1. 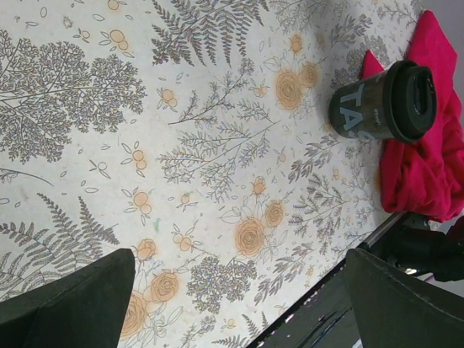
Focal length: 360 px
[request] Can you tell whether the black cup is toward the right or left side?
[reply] right
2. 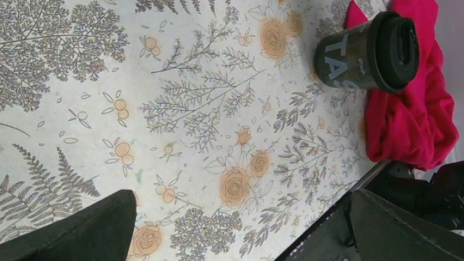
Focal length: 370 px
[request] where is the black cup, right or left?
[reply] right
